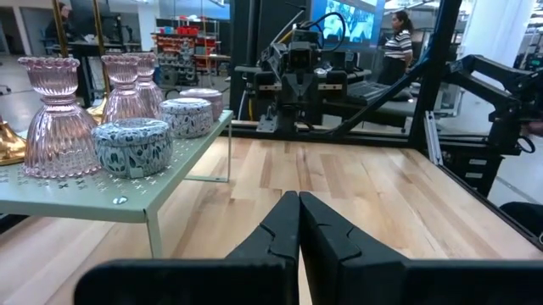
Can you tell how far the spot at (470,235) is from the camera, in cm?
Depth: 38.0 centimeters.

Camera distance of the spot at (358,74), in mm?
Approximately 1097 millimeters.

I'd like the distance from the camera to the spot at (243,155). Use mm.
It's 585 millimeters away.

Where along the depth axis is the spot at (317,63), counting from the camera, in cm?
The spot at (317,63) sits about 53.7 centimeters away.

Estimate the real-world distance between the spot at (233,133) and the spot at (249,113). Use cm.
40.8 centimeters

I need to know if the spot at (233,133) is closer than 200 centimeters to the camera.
yes

